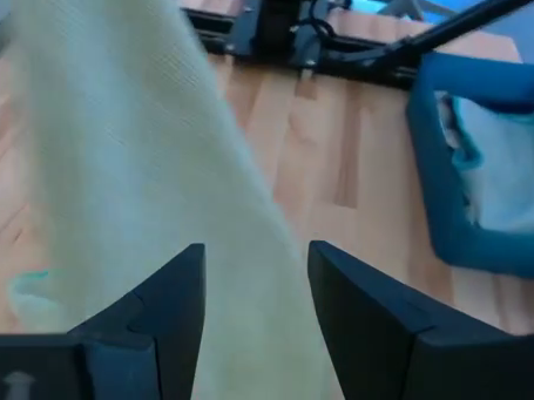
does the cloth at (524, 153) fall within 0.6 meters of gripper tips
Yes.

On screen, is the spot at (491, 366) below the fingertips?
Yes.

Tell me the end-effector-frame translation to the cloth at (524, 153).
Right 0.307 meters / down 0.040 meters / forward 0.289 meters.

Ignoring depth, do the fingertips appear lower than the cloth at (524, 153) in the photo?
Yes.

